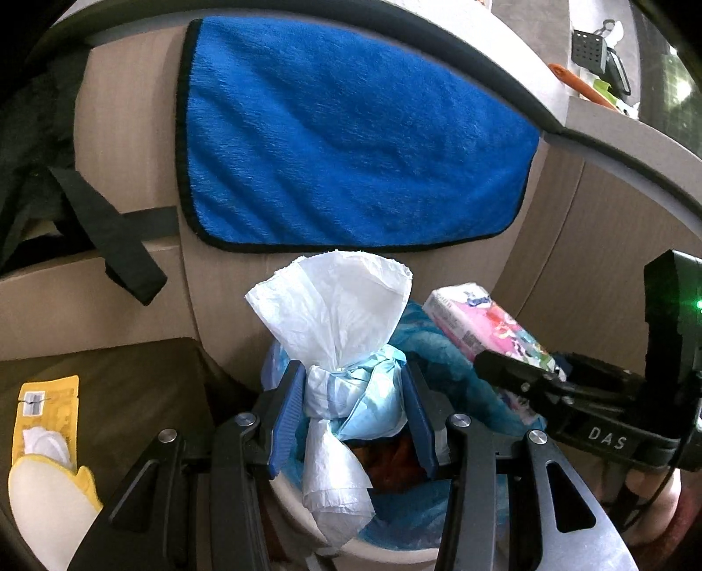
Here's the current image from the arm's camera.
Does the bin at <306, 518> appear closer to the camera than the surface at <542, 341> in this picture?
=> yes
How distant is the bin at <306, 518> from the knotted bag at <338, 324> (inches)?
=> ~4.8 in
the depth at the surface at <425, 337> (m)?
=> ~0.271 m
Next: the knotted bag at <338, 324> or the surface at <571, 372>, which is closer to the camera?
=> the knotted bag at <338, 324>
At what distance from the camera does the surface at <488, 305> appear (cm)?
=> ~17.1 cm
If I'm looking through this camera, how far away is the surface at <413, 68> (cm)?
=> ~13.8 cm
